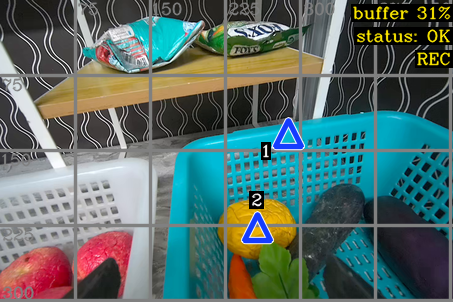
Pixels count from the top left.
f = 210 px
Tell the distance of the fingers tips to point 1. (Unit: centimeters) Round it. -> 16 centimeters
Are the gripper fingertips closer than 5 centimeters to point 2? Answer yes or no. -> No
